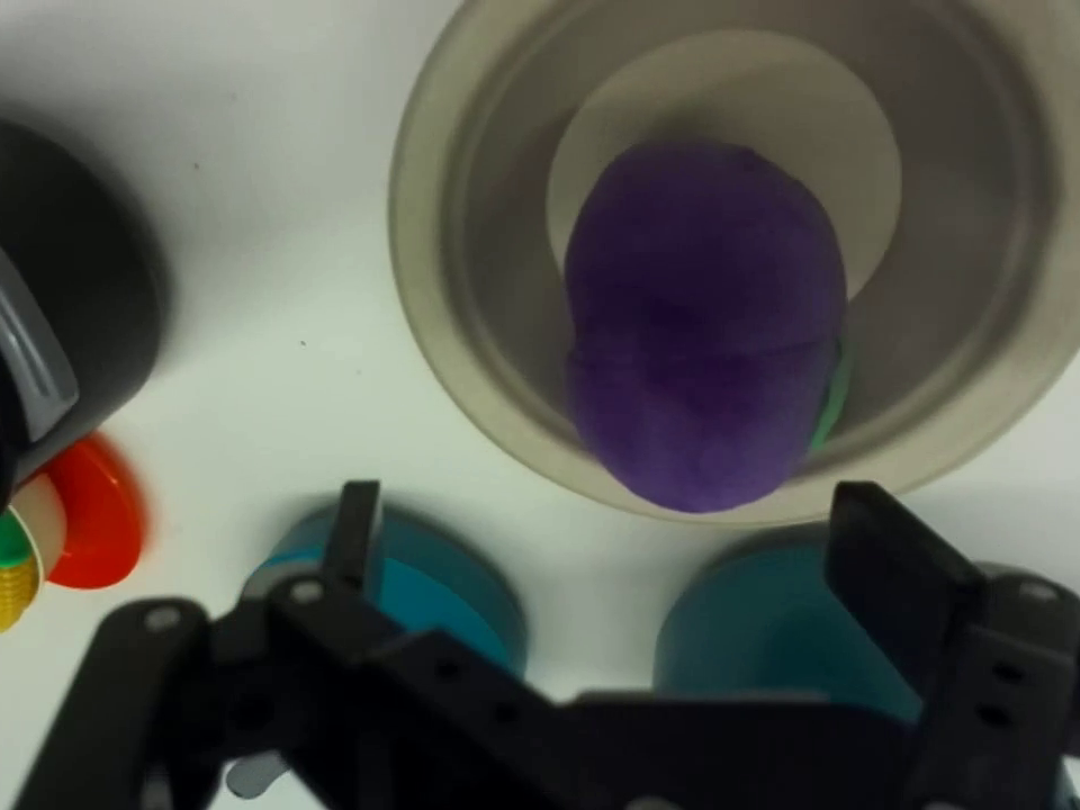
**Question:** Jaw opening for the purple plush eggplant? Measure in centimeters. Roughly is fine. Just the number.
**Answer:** 5

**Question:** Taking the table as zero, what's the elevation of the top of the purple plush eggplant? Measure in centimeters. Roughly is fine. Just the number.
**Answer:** 7

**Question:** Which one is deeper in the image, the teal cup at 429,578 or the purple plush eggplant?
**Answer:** teal cup

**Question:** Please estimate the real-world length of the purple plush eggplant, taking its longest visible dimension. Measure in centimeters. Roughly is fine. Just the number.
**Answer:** 8

